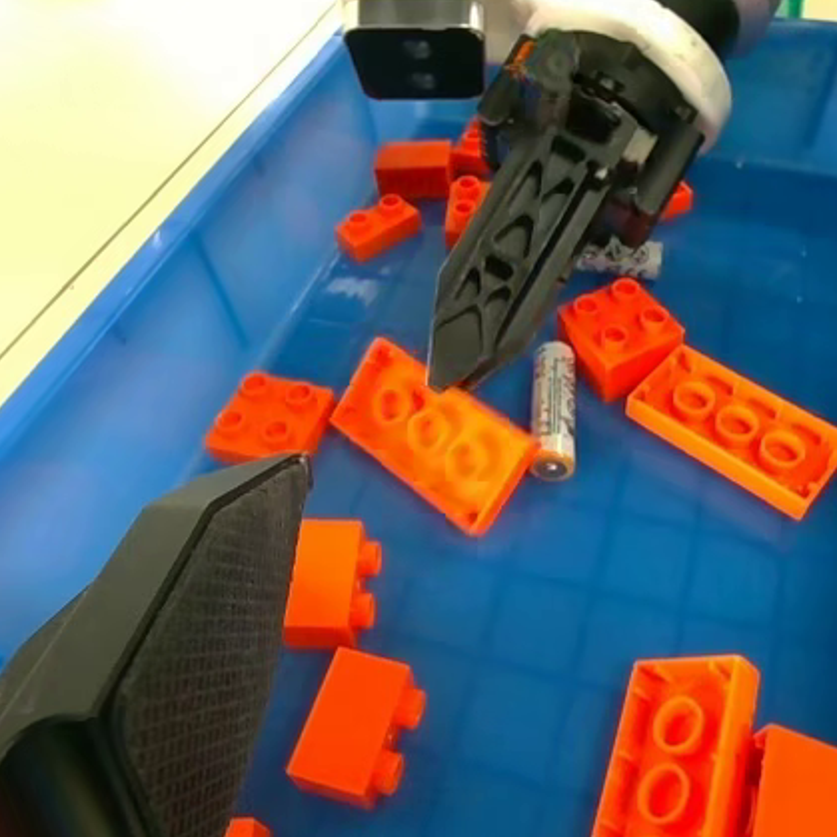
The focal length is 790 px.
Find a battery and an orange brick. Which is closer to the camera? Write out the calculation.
Battery: pixel (556, 358), depth: about 24.2 cm
Orange brick: pixel (346, 762), depth: about 17.1 cm
Compare the depths: 17.1 < 24.2
Closer to the camera: orange brick
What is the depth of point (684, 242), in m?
0.293
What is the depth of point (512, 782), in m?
0.180
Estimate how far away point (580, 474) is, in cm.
23.1
